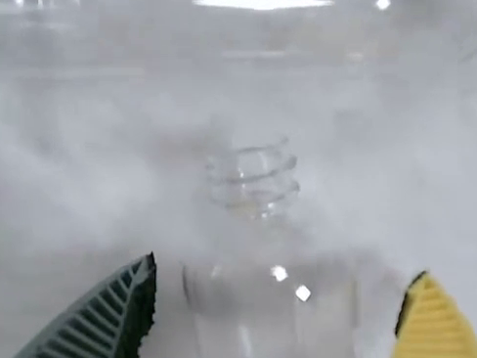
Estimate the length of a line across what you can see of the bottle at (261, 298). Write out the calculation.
Actual span ≈ 5.2 cm
Endpoints: (193, 313), (353, 280)
Span in the image = sqrt((353 - 193)^2 + (313 - 280)^2) = 163 px
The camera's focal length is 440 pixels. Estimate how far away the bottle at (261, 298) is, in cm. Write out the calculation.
Depth = focal length * actual span / span in the image = 440 * 5.2 / 163 = 14.0 cm
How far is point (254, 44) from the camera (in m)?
0.117
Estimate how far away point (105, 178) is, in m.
0.129
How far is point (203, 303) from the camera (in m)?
0.141
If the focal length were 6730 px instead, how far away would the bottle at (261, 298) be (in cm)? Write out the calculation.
Depth = focal length * actual span / span in the image = 6730 * 5.2 / 163 = 214.7 cm
